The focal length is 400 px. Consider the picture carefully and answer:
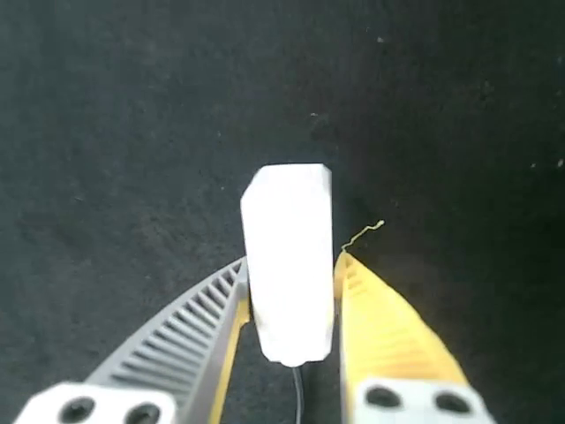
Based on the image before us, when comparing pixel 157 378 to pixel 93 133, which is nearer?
pixel 157 378

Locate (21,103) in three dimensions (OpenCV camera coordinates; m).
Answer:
(-0.076, -0.031, 0.121)

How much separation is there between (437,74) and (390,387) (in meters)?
0.083

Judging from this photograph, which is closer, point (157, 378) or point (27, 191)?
point (157, 378)

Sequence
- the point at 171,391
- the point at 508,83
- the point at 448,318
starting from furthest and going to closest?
the point at 448,318, the point at 508,83, the point at 171,391

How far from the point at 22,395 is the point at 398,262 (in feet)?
0.479

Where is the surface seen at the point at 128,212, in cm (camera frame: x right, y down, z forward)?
(-4.6, 0.2, 12.9)

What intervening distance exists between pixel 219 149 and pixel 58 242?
0.062 m

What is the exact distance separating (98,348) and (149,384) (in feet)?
0.246

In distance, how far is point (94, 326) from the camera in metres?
0.140

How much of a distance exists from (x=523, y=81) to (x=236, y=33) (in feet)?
0.266

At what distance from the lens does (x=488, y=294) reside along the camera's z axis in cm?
13.0

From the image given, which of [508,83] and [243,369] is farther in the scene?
[243,369]

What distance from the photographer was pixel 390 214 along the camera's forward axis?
0.407ft

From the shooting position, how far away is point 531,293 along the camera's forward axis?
0.129 meters

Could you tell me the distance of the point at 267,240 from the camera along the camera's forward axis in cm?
9.7

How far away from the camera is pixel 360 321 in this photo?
97 mm

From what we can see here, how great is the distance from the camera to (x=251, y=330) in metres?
0.138

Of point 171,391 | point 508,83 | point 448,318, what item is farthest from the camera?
point 448,318

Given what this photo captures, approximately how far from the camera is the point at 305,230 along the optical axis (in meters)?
0.096

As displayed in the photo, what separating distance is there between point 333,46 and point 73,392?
0.103 meters

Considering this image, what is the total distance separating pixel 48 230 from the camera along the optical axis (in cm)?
13.1

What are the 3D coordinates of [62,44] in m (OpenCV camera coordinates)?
(-0.061, -0.047, 0.116)
